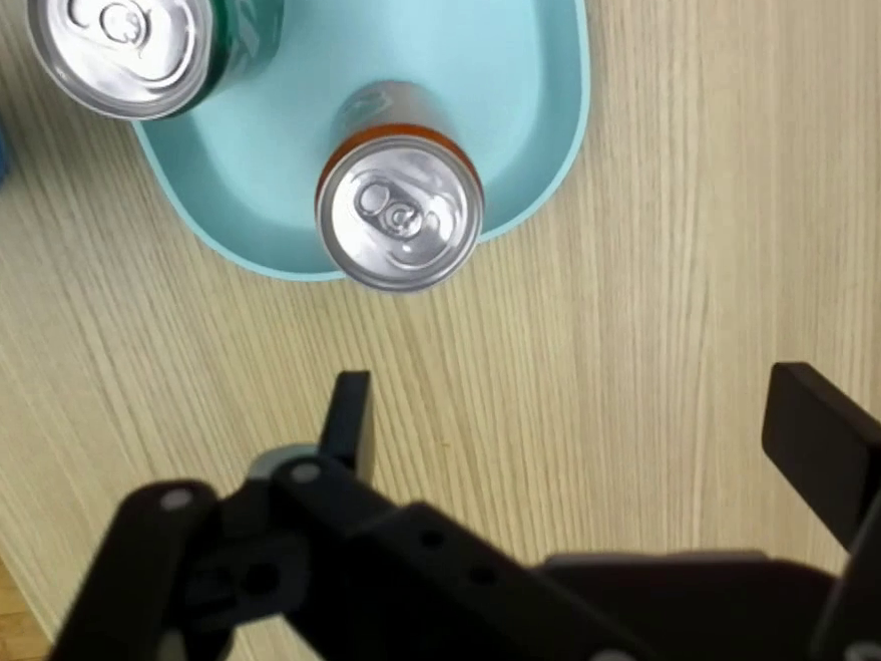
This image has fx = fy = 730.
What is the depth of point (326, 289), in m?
0.364
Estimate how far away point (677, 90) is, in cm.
33.3
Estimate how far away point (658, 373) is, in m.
0.394
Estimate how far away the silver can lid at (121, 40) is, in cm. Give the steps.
Real size: about 5.1 cm
Endpoints: (33, 40), (211, 40)
Size in the image = 211 - 33 = 178 px
Distance = focal length * real size / size in the image = 730 * 5.1 / 178 = 20.9 cm
